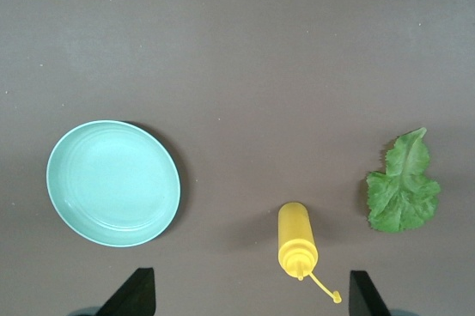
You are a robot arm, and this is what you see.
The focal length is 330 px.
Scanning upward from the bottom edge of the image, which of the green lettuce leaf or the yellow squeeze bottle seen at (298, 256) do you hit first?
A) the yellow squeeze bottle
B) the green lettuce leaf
A)
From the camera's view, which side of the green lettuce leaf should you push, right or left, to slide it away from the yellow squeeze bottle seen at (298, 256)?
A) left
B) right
A)
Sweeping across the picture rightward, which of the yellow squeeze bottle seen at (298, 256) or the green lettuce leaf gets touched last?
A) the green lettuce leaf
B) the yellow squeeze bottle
A)
